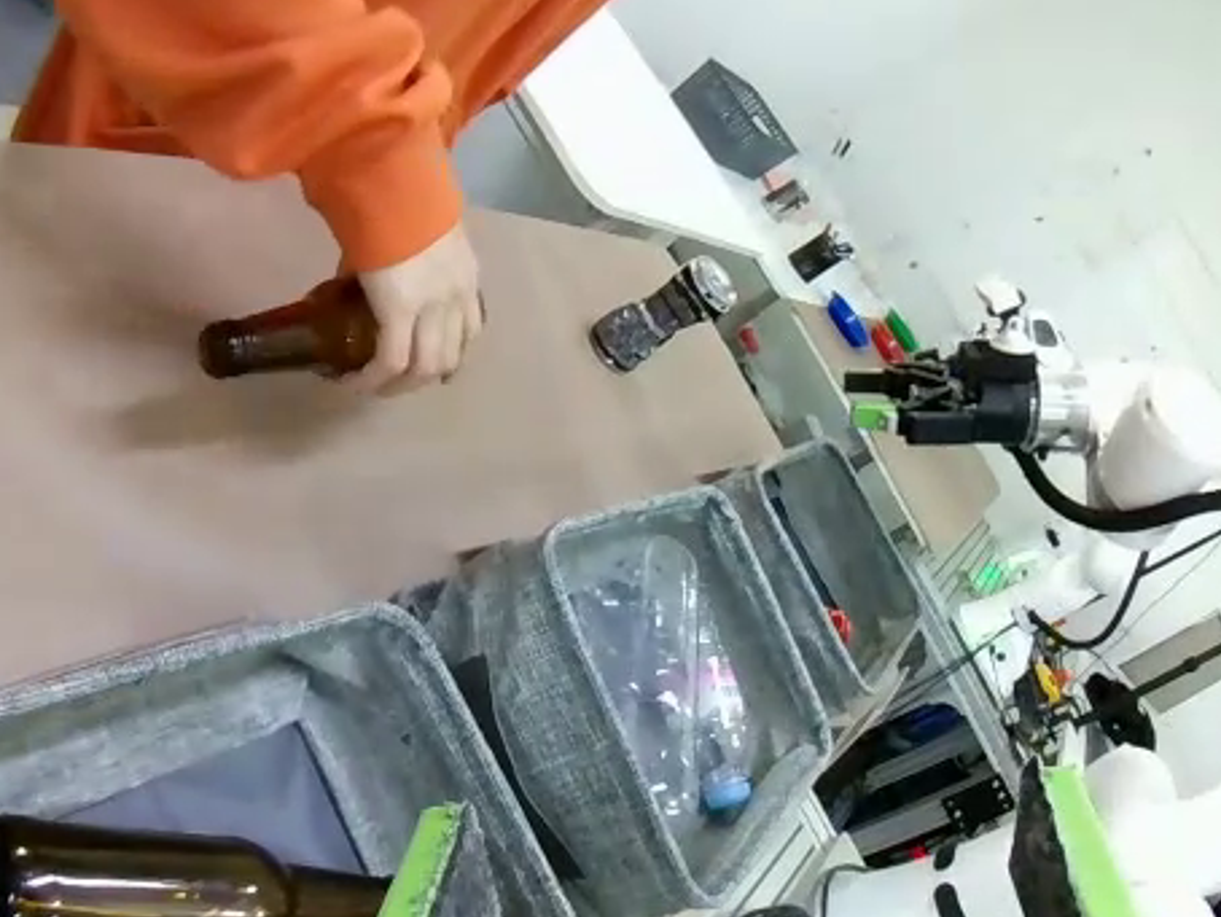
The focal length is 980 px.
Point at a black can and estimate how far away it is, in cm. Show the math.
Position in the image: (697, 294)
Endpoints: (601, 355), (728, 274)
Apparent size = √((728 - 601)² + (355 - 274)²) = 151 px
Physical size ≈ 13.8 cm
Depth = focal length · physical size / apparent size = 980 · 13.8 / 151 = 89.6 cm
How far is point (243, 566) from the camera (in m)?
0.477
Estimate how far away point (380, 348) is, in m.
0.480
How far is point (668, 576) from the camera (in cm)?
64.9
